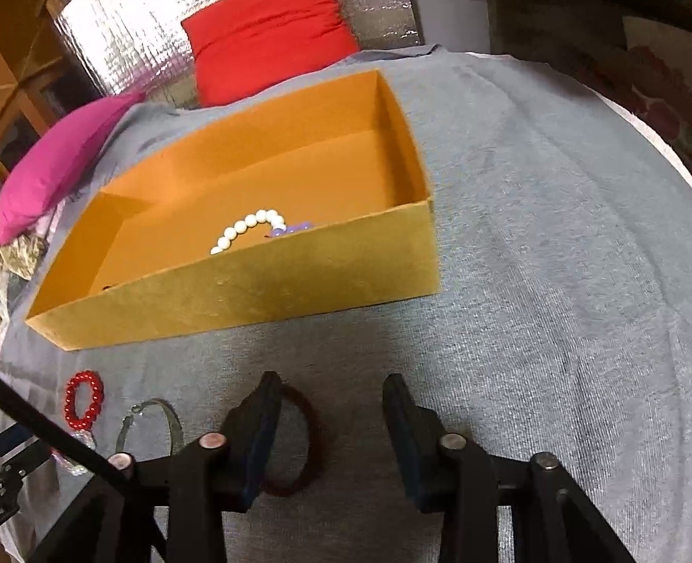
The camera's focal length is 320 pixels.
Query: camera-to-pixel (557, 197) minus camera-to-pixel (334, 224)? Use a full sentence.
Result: The additional distance from the camera to pixel (557, 197), beyond pixel (334, 224), is 2.2 inches.
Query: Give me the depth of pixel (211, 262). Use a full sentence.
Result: From the viewpoint of this photo, pixel (211, 262) is 5.5 inches away.
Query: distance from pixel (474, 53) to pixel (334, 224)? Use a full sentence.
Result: The distance of pixel (474, 53) from pixel (334, 224) is about 20.3 inches.
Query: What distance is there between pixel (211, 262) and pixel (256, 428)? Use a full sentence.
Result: distance from pixel (211, 262) to pixel (256, 428) is roughly 3.4 inches
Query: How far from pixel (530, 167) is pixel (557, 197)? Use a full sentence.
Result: The actual distance between pixel (557, 197) and pixel (530, 167) is close to 1.4 inches.
